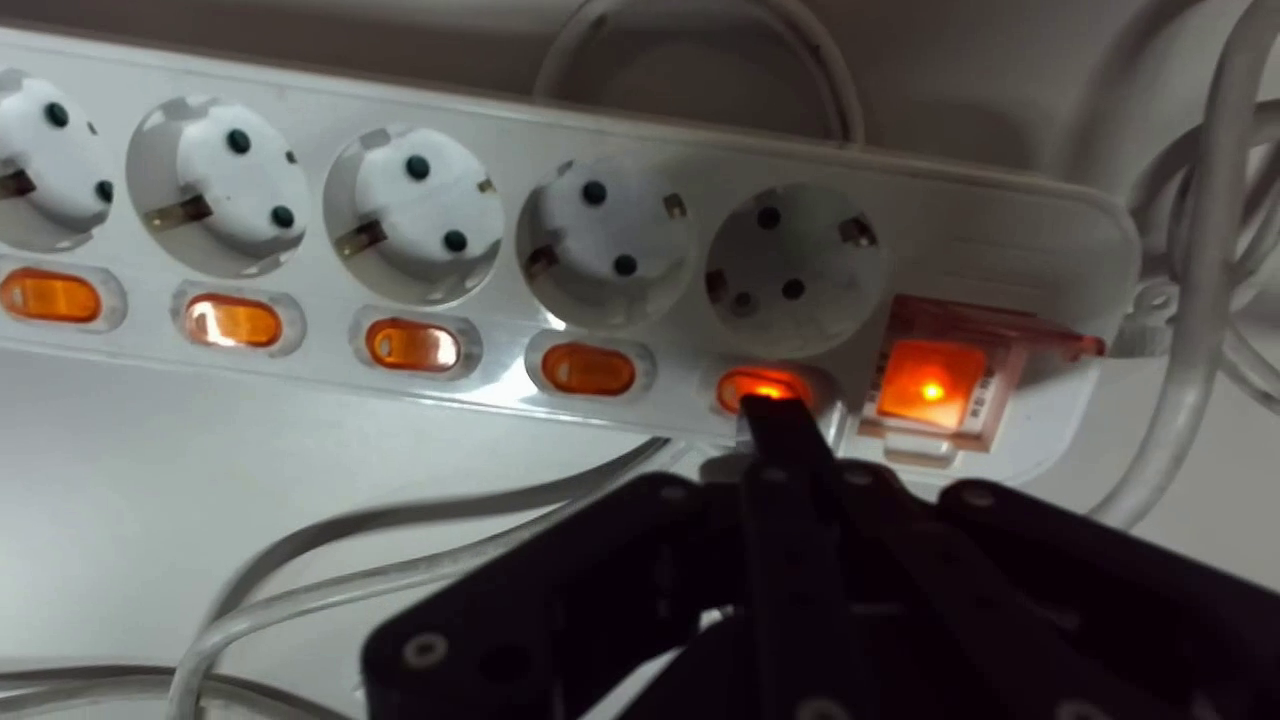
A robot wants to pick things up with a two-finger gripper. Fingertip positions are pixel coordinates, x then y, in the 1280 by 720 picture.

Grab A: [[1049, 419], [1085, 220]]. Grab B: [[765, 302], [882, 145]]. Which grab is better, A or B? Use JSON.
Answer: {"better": "A", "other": "misses"}

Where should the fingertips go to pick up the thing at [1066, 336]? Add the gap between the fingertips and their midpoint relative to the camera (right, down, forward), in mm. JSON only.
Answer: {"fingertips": [[1006, 384], [1112, 266]], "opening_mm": 32, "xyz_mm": [90, -8, 161]}

